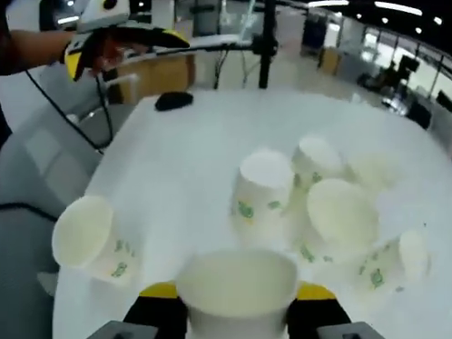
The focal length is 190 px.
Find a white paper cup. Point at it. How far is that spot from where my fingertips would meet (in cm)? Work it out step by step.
Where the fingertips would meet: pixel (251, 276), depth ~ 12.8 cm
White paper cup: pixel (263, 185), depth ~ 15.9 cm
Forward = object depth - fingertip depth = 15.9 - 12.8 = 3.1 cm
Right of the fingertips ~ 1.2 cm
Down from the fingertips ~ -6.5 cm
Total distance = sqrt(forward**2 + right**2 + down**2) = sqrt(3.1**2 + 1.2**2 + (-6.5)**2) = 7.3 cm
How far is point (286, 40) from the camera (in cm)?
408.4
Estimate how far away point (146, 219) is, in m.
0.227
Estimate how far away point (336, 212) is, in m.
0.142
